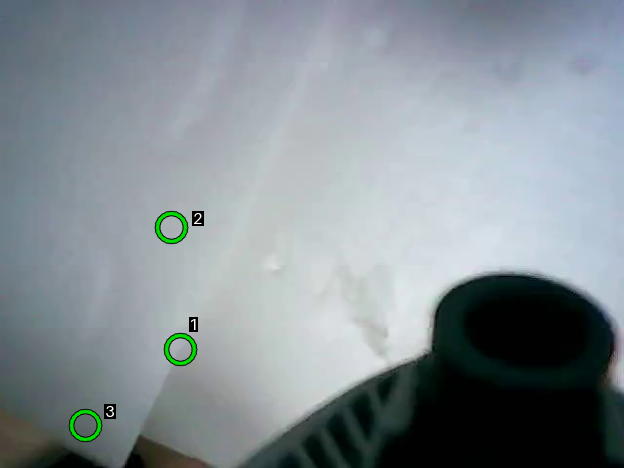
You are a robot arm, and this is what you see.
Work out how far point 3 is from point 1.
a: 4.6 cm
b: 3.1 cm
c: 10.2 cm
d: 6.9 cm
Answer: a
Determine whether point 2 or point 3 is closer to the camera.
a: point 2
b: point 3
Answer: b
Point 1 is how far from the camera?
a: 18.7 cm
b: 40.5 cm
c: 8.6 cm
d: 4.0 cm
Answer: a
